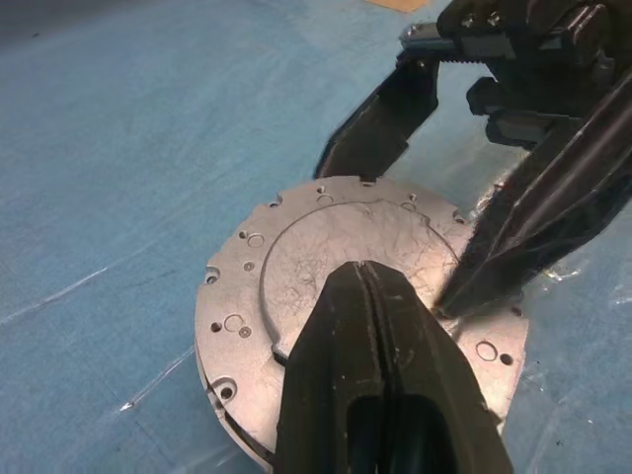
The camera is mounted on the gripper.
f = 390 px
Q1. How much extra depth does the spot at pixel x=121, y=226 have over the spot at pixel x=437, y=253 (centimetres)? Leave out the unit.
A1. 7

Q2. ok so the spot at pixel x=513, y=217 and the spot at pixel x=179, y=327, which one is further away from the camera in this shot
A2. spot at pixel x=179, y=327

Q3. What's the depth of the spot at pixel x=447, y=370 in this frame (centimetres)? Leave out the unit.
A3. 6

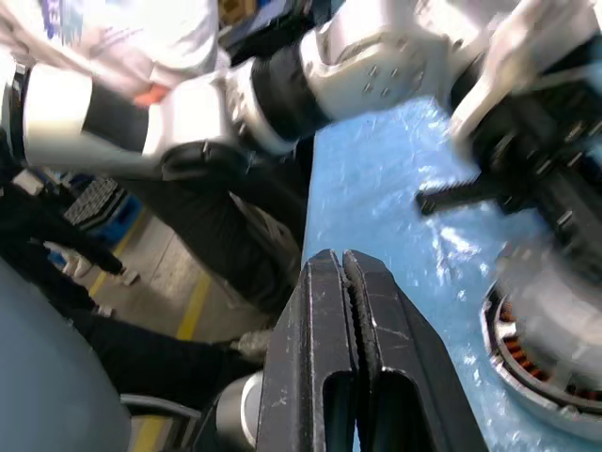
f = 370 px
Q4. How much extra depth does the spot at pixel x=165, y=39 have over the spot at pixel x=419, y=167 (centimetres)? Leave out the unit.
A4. 36

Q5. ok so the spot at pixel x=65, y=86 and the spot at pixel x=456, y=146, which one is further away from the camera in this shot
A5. spot at pixel x=65, y=86

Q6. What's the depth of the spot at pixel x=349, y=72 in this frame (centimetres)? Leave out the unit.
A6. 20

